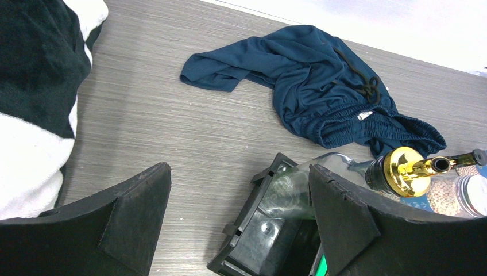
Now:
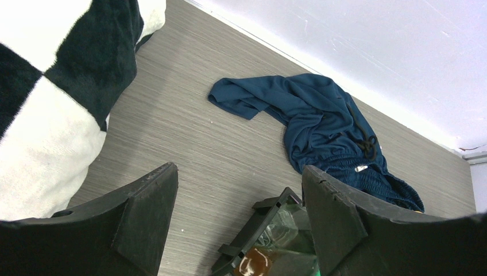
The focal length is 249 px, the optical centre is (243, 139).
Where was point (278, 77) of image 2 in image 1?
[252, 39]
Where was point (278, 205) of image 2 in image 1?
[271, 174]
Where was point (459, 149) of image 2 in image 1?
[485, 69]
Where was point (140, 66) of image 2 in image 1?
[102, 63]
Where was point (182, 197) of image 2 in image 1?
[174, 186]
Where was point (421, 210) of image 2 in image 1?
[443, 147]
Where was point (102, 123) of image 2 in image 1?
[61, 130]
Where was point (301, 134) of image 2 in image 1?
[289, 94]
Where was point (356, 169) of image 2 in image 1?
[359, 117]
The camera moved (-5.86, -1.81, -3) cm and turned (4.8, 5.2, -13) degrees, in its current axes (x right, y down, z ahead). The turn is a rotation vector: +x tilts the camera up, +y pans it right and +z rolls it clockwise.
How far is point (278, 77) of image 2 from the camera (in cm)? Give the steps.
Match in image 1: (252, 39)
Lens distortion: small
Corrected for the turn = (252, 39) rotated by (-4.8, -5.2, 13) degrees = (249, 64)
Parallax in x = 249 - 278 = -29 px
Pixels from centre = 249 - 243 = 6 px
Depth = (focal length × move right - pixels from centre × move ahead) / parallax = (249 × (-5.86) - 6 × (-3)) / (-29) = (-1459.14 - (-18)) / (-29) = -1441.14 / (-29) = 49.7 cm
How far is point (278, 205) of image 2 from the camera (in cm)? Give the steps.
Match in image 1: (271, 174)
Lens distortion: small
Corrected for the turn = (271, 174) rotated by (-4.8, -5.2, 13) degrees = (238, 198)
Parallax in x = 238 - 278 = -40 px
Pixels from centre = 238 - 243 = -5 px
Depth = (focal length × move right - pixels from centre × move ahead) / parallax = (249 × (-5.86) - (-5) × (-3)) / (-40) = (-1459.14 - 15) / (-40) = -1474.14 / (-40) = 36.9 cm
